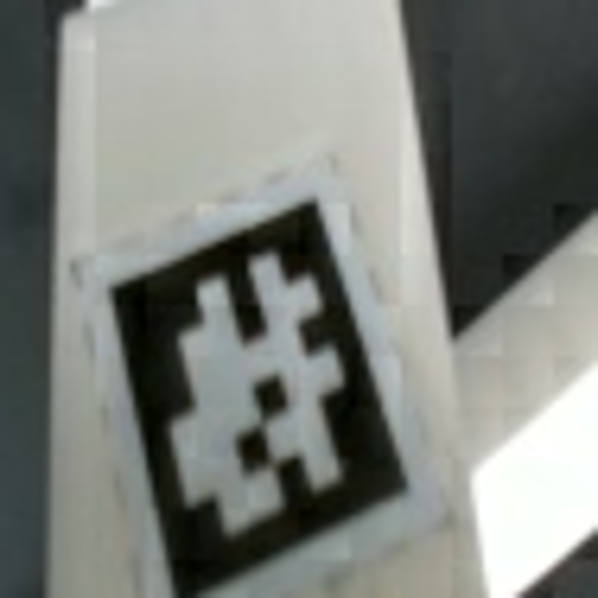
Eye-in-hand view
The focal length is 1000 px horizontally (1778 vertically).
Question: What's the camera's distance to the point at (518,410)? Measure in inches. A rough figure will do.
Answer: About 8in

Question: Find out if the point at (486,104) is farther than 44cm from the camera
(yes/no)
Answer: No

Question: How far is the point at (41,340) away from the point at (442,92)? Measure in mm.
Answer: About 90mm

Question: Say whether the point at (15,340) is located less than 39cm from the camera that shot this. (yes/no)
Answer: Yes

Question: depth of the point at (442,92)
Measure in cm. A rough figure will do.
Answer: About 22cm

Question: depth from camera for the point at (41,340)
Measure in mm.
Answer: About 211mm

